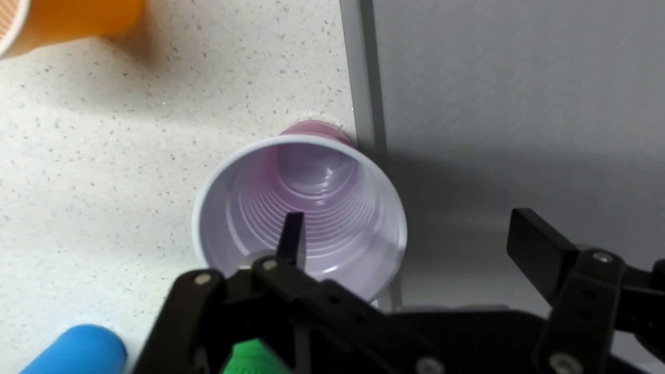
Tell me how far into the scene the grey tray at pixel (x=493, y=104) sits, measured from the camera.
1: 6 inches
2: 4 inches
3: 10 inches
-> 3
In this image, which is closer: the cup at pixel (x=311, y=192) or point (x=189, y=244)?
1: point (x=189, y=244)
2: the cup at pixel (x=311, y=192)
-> 2
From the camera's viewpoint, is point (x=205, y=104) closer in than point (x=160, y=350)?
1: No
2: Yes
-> 1
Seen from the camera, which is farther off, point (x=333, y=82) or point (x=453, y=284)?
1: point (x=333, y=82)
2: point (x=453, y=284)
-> 2
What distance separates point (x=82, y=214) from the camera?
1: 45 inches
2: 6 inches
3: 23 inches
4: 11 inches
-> 4
